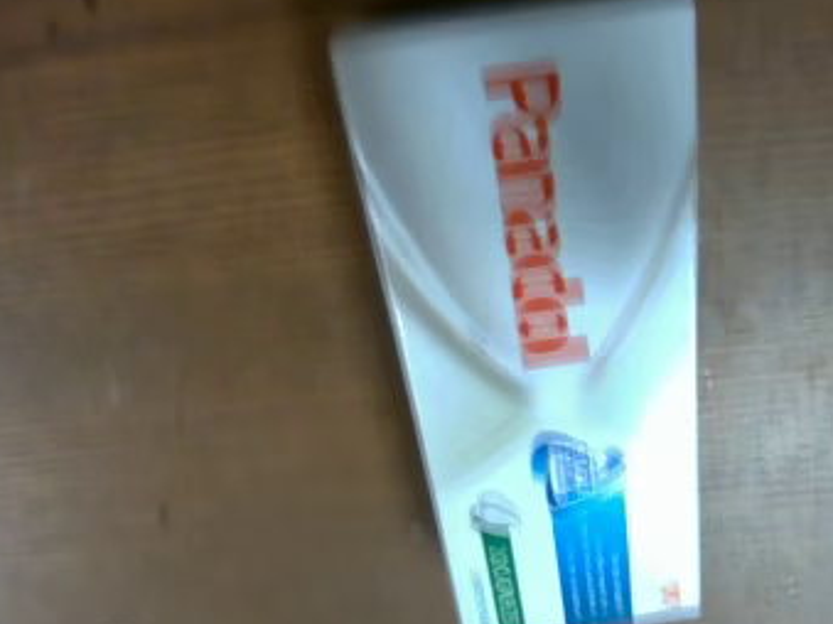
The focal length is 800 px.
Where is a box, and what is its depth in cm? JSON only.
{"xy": [519, 106], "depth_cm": 11.5}
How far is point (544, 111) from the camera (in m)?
0.12
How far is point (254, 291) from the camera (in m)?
0.15
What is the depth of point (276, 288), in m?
0.15
